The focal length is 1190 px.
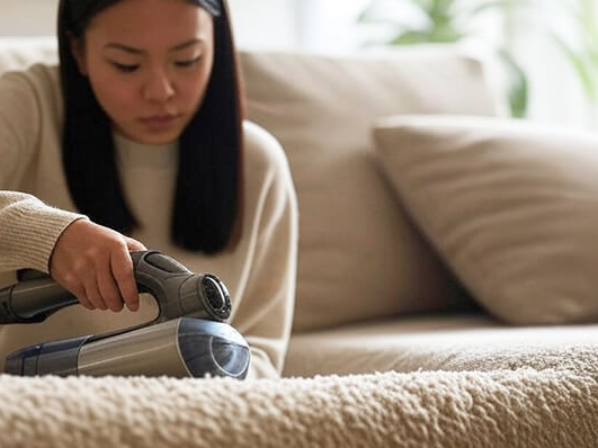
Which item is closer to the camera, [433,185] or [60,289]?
[60,289]

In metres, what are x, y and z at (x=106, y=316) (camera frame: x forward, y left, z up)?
(1.22, 0.20, -0.10)

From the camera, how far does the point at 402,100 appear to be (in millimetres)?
1767

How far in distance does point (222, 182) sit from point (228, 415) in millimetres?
674

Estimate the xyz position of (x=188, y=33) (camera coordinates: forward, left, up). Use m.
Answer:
(1.24, 0.12, 0.20)

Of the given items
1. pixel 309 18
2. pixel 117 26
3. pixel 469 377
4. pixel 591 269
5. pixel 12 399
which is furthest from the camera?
pixel 309 18

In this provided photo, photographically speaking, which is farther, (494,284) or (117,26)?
(494,284)

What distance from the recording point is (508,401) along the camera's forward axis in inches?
32.5

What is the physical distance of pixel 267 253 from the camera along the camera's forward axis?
4.69 feet

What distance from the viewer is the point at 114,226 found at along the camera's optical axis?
1.29 m

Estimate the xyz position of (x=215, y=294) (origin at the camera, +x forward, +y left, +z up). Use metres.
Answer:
(0.85, 0.06, -0.05)

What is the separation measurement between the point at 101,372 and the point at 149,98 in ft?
1.59

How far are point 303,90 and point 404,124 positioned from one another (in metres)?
0.15

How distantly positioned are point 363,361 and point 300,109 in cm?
50

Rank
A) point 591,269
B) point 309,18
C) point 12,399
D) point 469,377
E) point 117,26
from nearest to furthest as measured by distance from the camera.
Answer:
point 12,399 < point 469,377 < point 117,26 < point 591,269 < point 309,18

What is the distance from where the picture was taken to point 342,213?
161cm

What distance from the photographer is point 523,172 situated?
1.63 metres

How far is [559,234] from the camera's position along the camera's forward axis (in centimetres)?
156

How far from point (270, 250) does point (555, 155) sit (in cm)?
46

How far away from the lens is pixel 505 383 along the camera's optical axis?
0.85 metres

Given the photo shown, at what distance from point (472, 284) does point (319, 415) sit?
0.90m

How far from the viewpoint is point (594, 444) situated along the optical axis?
87 centimetres

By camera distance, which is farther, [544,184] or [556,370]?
[544,184]
